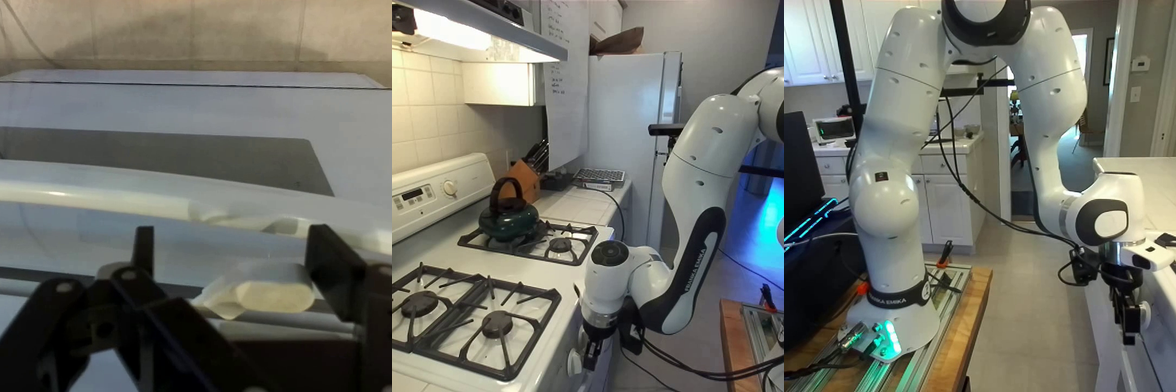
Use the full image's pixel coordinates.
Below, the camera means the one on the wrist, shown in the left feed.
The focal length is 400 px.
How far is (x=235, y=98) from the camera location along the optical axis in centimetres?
61.4

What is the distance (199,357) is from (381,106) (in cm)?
58.0

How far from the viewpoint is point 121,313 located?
11.1 centimetres

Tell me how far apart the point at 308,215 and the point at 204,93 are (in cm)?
47.8

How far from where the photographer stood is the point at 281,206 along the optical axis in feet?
0.67

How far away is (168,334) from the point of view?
0.289 ft

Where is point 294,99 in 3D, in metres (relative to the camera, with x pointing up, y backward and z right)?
(0.143, -0.610, 0.144)

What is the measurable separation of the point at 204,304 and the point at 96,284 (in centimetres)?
6.7

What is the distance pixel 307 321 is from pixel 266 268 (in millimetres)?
40

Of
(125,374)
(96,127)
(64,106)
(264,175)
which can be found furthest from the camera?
(64,106)

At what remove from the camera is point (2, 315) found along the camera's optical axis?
17.9 cm

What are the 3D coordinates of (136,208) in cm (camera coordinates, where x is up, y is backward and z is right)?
(-0.6, -20.3, -3.0)

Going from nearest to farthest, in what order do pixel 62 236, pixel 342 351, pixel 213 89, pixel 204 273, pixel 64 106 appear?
pixel 342 351 → pixel 204 273 → pixel 62 236 → pixel 64 106 → pixel 213 89

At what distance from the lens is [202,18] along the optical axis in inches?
35.71

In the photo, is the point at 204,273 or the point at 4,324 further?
the point at 204,273

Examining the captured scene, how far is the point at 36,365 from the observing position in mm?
83

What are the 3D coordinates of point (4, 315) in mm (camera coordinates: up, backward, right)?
(-56, -178, -89)

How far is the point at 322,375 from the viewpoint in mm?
87

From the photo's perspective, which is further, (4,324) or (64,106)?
(64,106)

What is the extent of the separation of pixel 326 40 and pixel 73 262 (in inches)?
33.70

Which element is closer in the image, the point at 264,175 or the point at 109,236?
the point at 109,236

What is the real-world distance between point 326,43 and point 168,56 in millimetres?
353

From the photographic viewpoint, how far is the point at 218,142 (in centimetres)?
42.6
